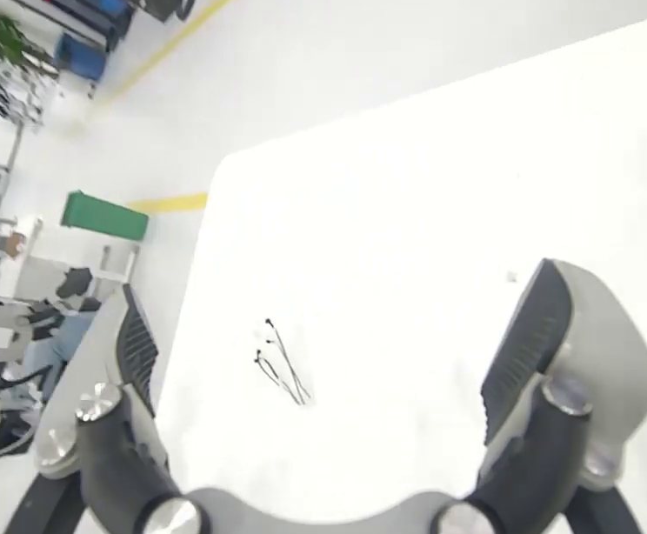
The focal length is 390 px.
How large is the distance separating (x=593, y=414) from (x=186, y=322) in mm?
616

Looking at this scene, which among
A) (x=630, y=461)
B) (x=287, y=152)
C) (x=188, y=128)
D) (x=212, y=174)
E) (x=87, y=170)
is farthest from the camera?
(x=87, y=170)

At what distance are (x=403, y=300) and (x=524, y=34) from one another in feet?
3.59

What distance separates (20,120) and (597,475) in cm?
666.0

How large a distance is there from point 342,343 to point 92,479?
32.1cm

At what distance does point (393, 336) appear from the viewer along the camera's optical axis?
0.34 metres

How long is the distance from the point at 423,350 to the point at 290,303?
182 mm

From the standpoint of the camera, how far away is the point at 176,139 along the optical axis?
2635 millimetres

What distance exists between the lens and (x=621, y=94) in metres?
0.25

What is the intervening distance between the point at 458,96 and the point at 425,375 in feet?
0.81

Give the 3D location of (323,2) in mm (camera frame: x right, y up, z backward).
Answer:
(-3, 1246, -1787)

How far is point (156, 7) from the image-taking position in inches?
127.30

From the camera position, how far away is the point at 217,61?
8.155 ft

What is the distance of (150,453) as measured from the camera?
7.5cm

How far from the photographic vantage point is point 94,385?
8.6 centimetres

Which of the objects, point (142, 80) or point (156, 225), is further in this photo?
point (142, 80)

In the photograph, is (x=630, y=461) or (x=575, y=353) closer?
(x=575, y=353)

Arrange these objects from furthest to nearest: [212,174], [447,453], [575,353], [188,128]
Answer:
1. [188,128]
2. [212,174]
3. [447,453]
4. [575,353]

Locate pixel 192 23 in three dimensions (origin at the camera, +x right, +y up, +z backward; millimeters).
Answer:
(-1032, 1917, -2998)

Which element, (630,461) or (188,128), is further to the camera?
(188,128)

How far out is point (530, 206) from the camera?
0.914 feet

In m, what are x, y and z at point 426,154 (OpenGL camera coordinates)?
(0.096, 0.105, -0.359)

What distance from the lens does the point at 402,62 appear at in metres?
1.33
